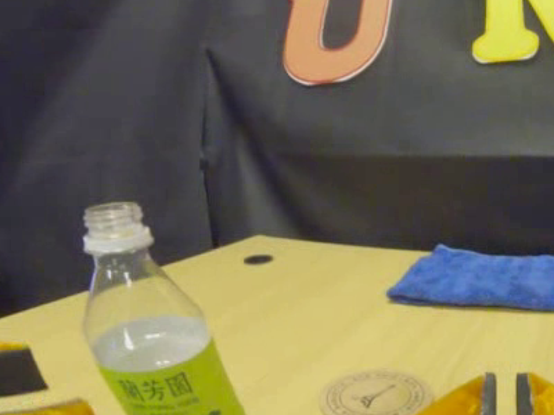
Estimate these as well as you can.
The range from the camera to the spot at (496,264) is 535 mm.
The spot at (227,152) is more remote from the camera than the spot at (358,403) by 764 mm.
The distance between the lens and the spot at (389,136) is 746 mm.
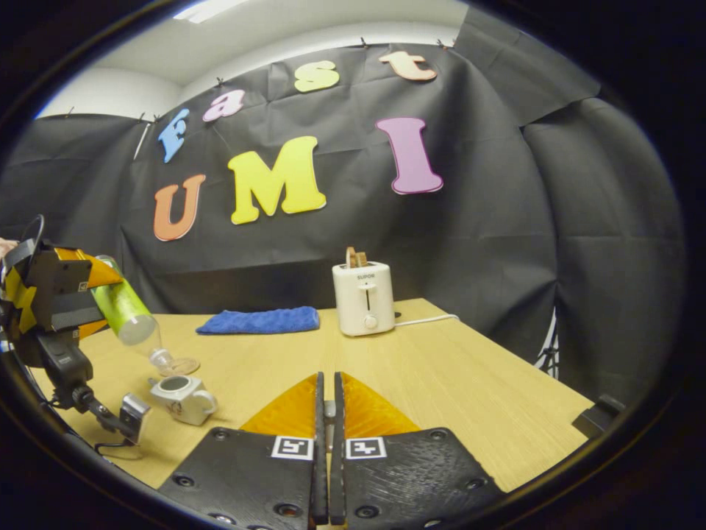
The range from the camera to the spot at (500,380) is 226 mm.
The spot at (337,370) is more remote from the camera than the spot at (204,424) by 168 mm.
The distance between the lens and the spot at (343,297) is 485 mm.
